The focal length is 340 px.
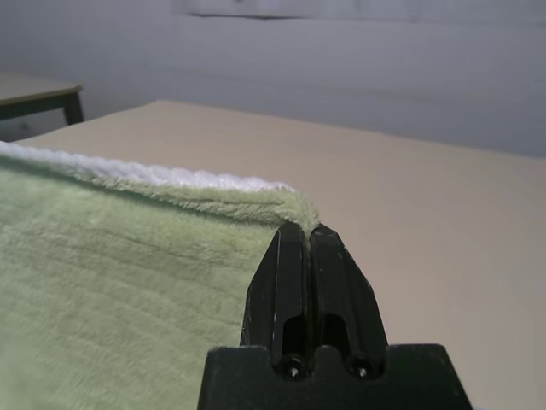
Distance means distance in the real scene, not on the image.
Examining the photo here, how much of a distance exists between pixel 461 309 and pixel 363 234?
154 millimetres

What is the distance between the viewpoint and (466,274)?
0.406 metres

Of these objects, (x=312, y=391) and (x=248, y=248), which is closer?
(x=312, y=391)

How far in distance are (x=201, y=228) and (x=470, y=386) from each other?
270 millimetres

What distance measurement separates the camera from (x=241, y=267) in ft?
0.484

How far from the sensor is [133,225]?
166mm

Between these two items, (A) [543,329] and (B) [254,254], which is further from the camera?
(A) [543,329]

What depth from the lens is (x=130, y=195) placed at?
0.173 m

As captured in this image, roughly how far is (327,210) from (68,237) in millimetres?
398

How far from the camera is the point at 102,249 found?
17.0 cm

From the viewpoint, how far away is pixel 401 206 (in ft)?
1.814

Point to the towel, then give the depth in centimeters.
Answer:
(129,273), 16.4 centimeters

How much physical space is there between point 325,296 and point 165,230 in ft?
0.323

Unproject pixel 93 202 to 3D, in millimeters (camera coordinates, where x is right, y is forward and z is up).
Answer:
(-96, 180, 3)

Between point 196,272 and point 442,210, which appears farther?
point 442,210

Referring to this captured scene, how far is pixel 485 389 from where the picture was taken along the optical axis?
0.892 ft

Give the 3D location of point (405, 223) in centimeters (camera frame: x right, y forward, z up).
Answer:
(20.7, 50.5, -2.5)

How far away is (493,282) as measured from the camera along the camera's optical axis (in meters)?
0.397
